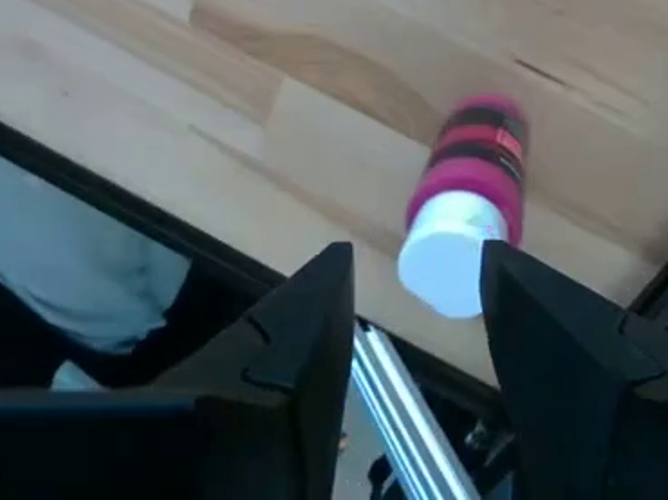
Could you estimate how far the pink bottle at x=463, y=203 is from the fingertips of the gripper (meters)? Number only. 0.050
